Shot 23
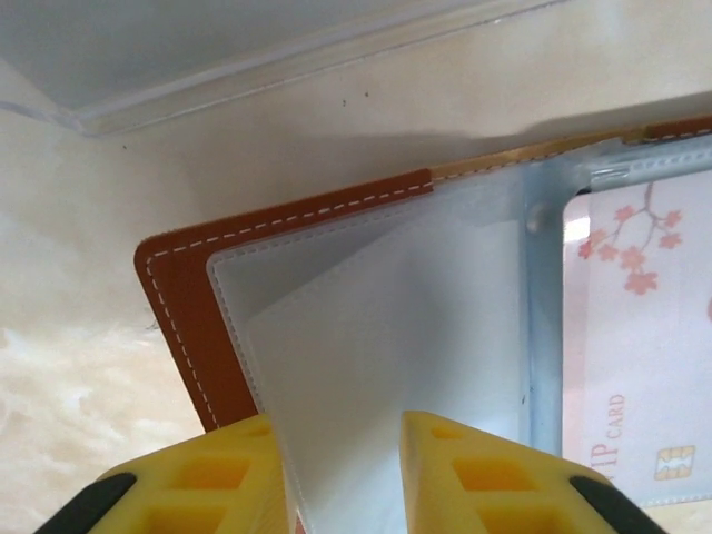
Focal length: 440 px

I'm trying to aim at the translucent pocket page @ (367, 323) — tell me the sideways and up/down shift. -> 0.3 cm right, then 2.6 cm up
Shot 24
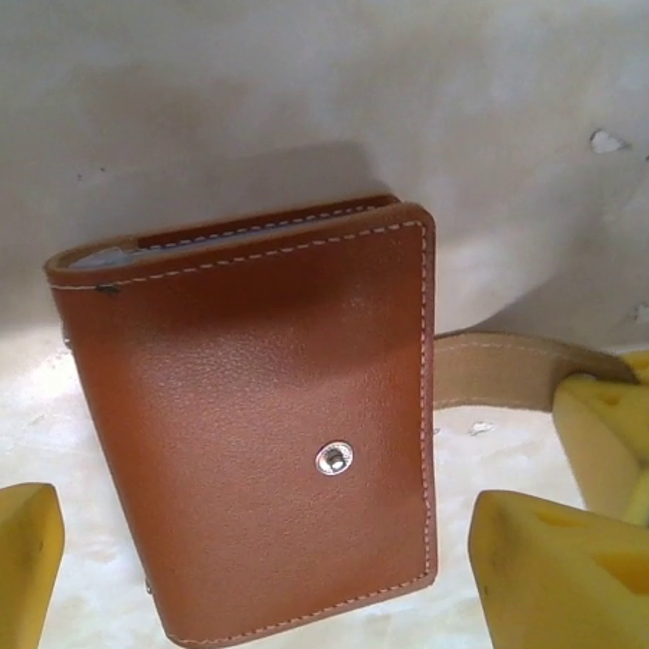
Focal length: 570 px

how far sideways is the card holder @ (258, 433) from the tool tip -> 0.2 cm left
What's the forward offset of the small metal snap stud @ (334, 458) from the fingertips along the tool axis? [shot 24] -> approx. 2.9 cm
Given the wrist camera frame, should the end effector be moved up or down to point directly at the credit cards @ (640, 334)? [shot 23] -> up
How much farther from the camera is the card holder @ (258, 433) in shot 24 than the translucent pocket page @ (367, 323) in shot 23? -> 3.4 cm
